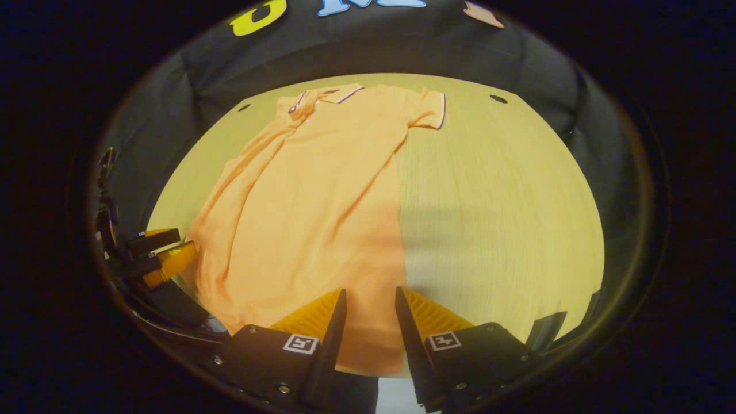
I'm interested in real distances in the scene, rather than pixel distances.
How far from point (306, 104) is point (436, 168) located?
0.267 meters

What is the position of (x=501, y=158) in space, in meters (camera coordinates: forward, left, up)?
(0.204, -0.189, 0.086)

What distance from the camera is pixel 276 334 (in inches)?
2.50

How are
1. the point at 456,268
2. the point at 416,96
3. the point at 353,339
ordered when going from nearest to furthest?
the point at 353,339 < the point at 456,268 < the point at 416,96

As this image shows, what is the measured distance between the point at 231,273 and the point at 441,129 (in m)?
0.369

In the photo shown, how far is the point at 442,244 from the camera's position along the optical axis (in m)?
0.160

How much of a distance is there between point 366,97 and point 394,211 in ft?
1.005

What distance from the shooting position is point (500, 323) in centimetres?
10.9

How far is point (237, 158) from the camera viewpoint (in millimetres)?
239

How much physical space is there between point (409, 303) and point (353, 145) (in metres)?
0.215

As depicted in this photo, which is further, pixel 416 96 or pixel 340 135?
pixel 416 96

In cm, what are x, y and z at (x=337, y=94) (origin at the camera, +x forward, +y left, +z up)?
(33.7, 7.1, 30.3)

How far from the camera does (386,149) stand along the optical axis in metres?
0.221

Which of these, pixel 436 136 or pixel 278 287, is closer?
pixel 278 287

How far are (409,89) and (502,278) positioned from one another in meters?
0.454

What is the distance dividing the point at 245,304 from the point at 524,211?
0.342 meters

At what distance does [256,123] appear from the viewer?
337mm

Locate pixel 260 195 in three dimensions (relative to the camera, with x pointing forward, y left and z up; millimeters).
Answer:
(211, 142, 24)

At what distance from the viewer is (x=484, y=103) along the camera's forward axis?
11.55 inches

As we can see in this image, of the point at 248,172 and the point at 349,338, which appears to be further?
the point at 248,172

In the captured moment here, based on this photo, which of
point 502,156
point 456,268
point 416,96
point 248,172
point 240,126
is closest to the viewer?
point 456,268

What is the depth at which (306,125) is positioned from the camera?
0.909 feet

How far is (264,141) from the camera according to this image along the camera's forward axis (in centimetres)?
25.1
